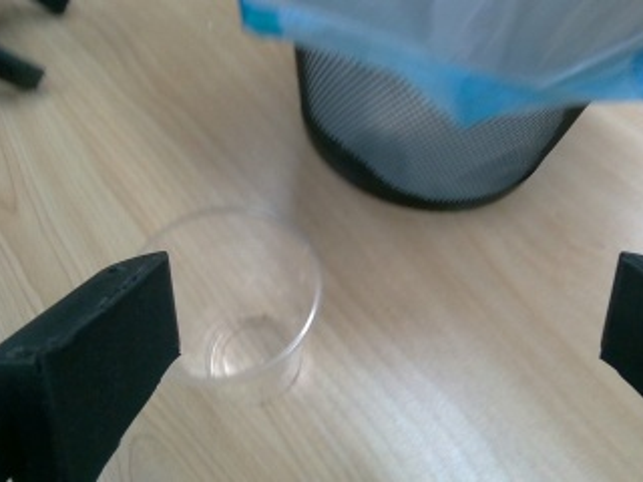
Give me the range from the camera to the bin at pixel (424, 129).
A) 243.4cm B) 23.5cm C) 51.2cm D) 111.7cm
B) 23.5cm
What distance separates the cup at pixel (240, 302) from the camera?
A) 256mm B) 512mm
A) 256mm
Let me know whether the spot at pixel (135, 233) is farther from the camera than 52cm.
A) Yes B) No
B) No
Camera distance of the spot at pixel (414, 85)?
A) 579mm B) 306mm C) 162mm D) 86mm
C) 162mm
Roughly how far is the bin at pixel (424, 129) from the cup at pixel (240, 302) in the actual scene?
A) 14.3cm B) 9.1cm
A) 14.3cm
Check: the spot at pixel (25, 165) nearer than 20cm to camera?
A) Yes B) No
B) No
